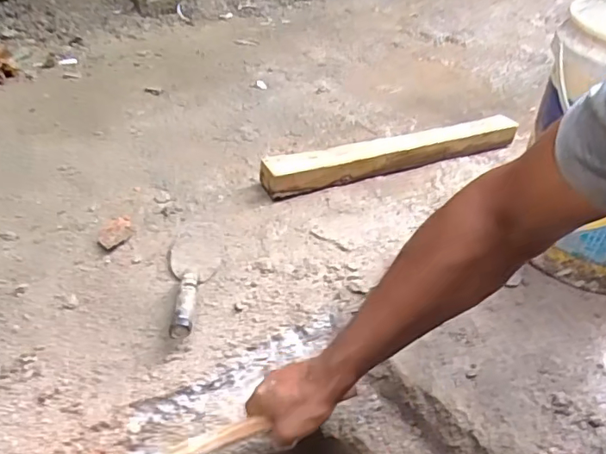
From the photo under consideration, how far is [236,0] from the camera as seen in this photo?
1.741m

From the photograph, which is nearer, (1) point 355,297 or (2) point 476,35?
(1) point 355,297

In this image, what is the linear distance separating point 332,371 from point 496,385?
28.8 centimetres

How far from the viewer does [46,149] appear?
1077mm

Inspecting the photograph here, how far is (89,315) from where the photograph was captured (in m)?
0.751

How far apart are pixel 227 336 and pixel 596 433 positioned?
479mm

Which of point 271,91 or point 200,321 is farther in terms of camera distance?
point 271,91

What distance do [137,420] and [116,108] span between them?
791mm

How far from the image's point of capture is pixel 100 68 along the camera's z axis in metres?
1.382

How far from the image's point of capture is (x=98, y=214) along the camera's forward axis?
925 millimetres

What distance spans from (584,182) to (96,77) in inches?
50.21

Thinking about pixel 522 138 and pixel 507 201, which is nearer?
pixel 507 201

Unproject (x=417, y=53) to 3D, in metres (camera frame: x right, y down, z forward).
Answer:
(0.367, -0.556, 1.688)

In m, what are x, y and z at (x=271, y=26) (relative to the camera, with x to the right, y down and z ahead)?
(-0.102, -0.657, 1.712)

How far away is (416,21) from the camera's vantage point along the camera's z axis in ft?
6.306

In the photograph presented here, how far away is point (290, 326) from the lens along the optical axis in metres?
0.761

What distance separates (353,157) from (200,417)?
0.562 m

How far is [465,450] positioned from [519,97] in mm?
1041

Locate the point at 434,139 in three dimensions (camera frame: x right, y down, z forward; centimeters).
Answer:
(27.6, -18.4, 110.4)

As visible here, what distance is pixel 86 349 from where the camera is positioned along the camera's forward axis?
27.77 inches

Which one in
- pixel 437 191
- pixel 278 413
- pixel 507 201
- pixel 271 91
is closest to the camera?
pixel 507 201

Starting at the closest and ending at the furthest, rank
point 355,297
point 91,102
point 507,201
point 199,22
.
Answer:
point 507,201, point 355,297, point 91,102, point 199,22

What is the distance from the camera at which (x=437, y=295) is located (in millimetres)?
473
